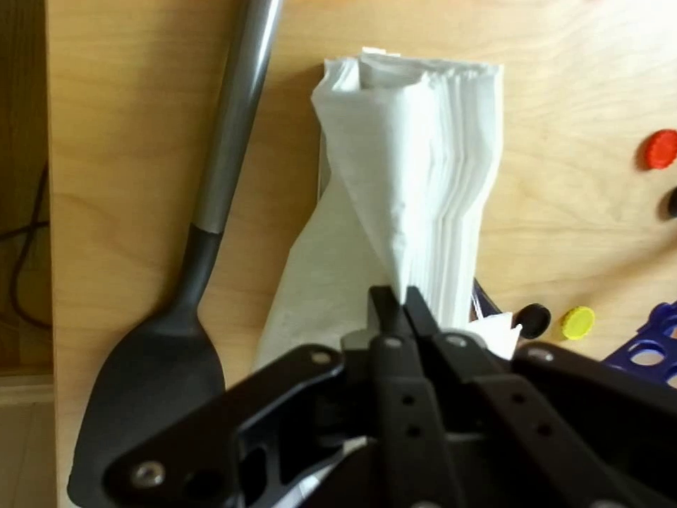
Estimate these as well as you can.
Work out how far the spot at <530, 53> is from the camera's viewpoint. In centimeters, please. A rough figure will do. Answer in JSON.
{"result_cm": 36}
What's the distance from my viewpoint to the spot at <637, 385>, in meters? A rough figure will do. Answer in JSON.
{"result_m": 0.11}
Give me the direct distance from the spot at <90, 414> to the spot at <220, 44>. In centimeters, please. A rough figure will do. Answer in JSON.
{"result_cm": 23}
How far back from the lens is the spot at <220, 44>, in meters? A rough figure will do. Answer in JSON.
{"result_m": 0.28}
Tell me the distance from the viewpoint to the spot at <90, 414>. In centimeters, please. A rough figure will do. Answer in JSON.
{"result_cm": 31}
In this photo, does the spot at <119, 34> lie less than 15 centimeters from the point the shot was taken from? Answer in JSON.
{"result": false}
